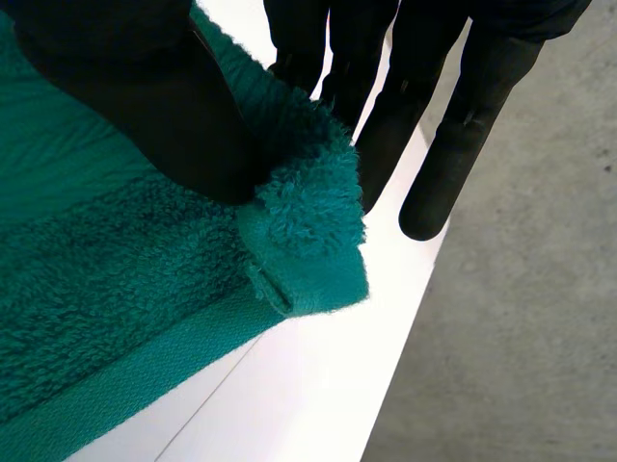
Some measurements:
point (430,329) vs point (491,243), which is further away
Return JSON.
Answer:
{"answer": "point (430,329)"}
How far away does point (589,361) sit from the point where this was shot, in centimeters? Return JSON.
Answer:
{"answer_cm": 62.1}
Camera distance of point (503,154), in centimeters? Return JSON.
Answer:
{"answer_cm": 55.0}
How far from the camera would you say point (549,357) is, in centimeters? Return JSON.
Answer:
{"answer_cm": 65.1}
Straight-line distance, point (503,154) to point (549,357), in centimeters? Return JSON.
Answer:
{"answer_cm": 37.2}
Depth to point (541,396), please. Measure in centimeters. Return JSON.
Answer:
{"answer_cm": 69.0}
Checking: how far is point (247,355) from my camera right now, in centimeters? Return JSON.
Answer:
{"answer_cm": 20.9}
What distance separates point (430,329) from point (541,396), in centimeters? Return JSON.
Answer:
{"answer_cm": 22.3}
